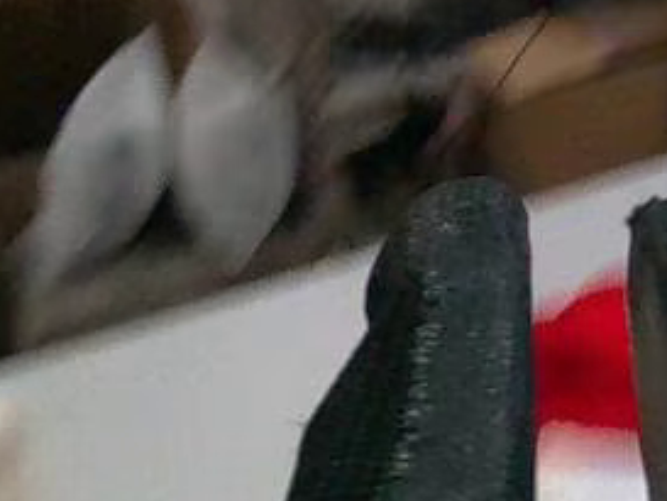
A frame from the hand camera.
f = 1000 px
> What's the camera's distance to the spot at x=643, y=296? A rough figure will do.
3 inches, roughly.
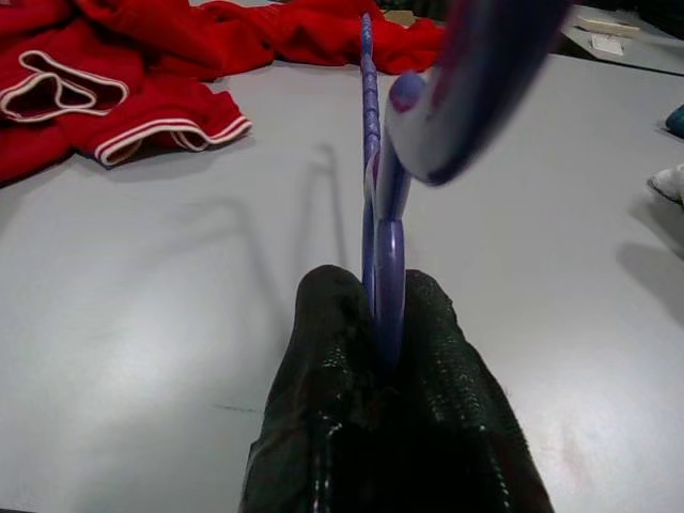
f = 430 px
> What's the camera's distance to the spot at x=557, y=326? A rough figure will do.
9 inches, roughly.
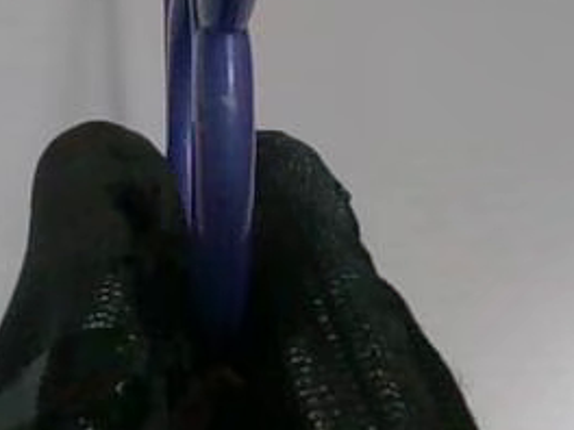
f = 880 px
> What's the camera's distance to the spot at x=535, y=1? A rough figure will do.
14 inches, roughly.
